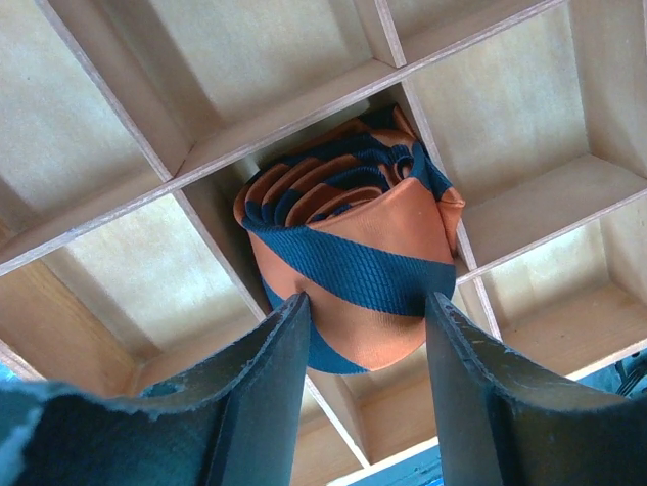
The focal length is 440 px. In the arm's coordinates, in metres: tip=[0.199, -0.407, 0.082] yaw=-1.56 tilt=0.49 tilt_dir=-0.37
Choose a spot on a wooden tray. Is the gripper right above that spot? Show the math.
Wooden tray: at (602, 112)
Spot straight below the gripper: (367, 302)
Error right in the picture ≈ 0.116 m
Error up in the picture ≈ 0.052 m
Picture right, in the arm's axes = (cos(yaw), sin(yaw)) = (cos(-1.56), sin(-1.56)) = (0.011, -1.000)
Picture up, in the arm's axes = (-sin(yaw), cos(yaw)) = (1.000, 0.011)
Move = error right · picture right + error up · picture up = 0.116 · (0.011, -1.000) + 0.052 · (1.000, 0.011) = (0.053, -0.115) m
Goal = tip + move = (0.199, -0.407) + (0.053, -0.115) = (0.252, -0.522) m
Length of the move = √(0.053² + (-0.115)²) = 0.127 m
Lined up (within 0.02 m)? 0.127 ≥ 0.02, so no
